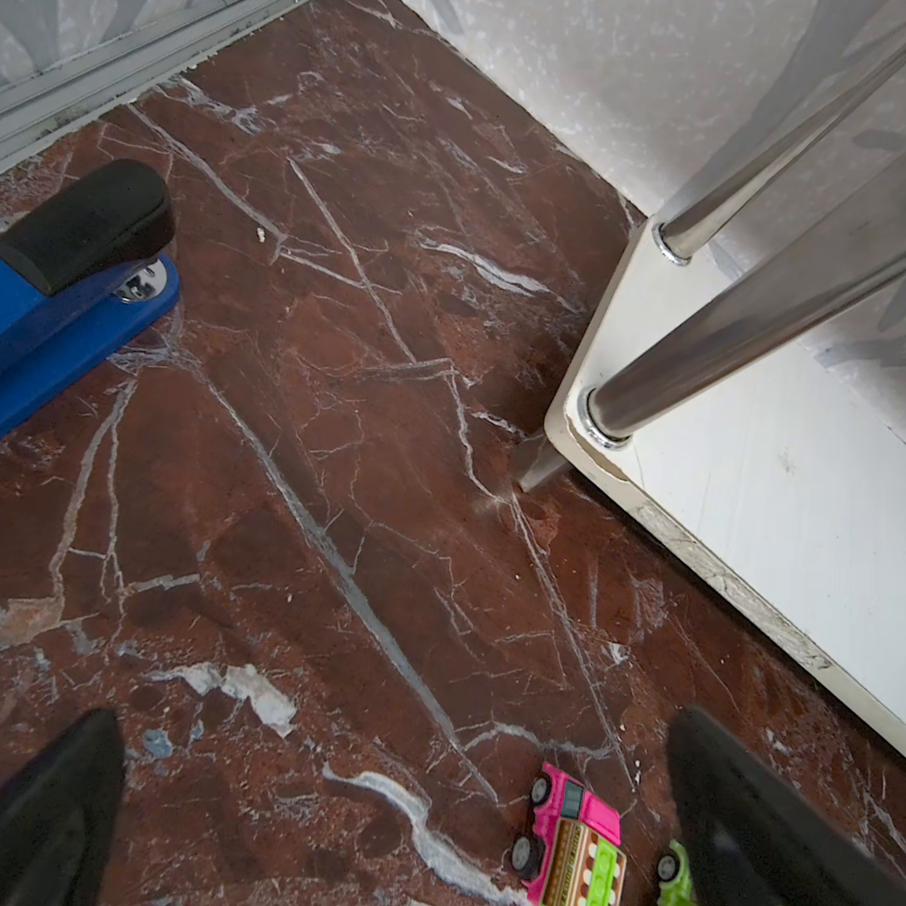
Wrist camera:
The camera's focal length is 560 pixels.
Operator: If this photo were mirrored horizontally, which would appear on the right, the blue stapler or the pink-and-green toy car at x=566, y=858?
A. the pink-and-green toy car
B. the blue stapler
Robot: B.
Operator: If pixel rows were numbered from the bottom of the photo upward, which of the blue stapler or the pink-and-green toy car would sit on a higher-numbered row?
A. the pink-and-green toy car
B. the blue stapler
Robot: B.
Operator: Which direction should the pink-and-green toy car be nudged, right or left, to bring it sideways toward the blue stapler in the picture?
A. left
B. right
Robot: A.
